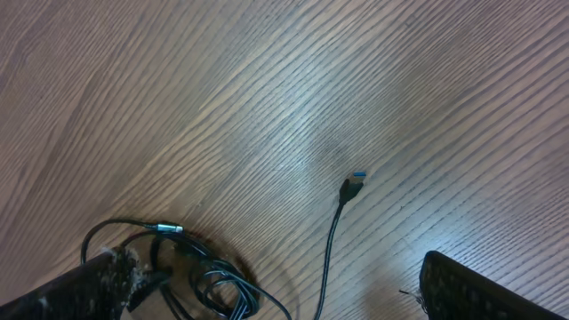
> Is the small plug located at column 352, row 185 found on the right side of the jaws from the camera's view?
yes
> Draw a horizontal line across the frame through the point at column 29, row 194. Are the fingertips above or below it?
below
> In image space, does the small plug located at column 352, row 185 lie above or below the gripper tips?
above
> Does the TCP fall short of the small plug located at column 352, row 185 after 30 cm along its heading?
no
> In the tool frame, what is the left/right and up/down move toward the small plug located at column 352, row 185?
right: 6.8 cm, down: 7.1 cm
